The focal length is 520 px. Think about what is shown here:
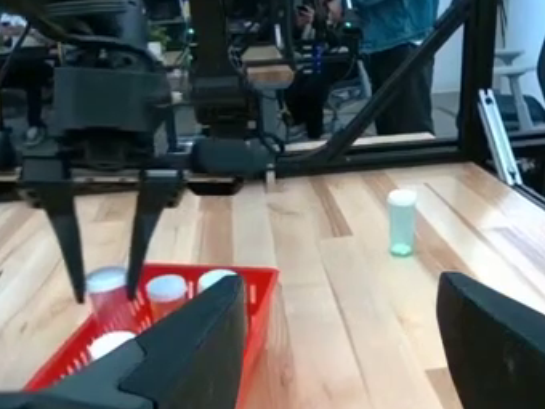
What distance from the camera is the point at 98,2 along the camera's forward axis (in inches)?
11.76

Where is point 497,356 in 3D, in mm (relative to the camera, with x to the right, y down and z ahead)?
(34, 23, 77)

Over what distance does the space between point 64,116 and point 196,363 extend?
23.0 cm

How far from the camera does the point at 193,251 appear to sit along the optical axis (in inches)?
22.06

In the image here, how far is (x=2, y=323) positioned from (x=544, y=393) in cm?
47.9

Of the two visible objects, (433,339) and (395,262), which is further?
(395,262)

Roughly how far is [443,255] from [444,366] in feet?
0.555

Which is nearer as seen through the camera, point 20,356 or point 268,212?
point 20,356

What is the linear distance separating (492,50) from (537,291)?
447 mm

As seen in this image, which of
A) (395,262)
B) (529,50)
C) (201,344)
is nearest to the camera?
(201,344)

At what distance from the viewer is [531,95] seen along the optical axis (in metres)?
3.168

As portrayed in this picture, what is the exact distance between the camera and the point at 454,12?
73.5 centimetres

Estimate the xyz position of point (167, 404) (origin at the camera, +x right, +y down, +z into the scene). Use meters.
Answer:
(-0.013, 0.024, 0.064)

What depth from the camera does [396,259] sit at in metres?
0.510

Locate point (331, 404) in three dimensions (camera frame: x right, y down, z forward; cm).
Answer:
(3.9, 13.1, 33.6)

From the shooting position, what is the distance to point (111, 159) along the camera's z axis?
1.038 feet

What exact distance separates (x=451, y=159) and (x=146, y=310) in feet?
1.903

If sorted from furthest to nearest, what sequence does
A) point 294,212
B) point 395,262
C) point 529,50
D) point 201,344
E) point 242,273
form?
1. point 529,50
2. point 294,212
3. point 395,262
4. point 242,273
5. point 201,344

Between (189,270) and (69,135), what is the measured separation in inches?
5.46

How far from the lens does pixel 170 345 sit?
0.244 ft

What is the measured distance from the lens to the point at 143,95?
28.3 centimetres

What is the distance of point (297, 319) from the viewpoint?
42.8cm
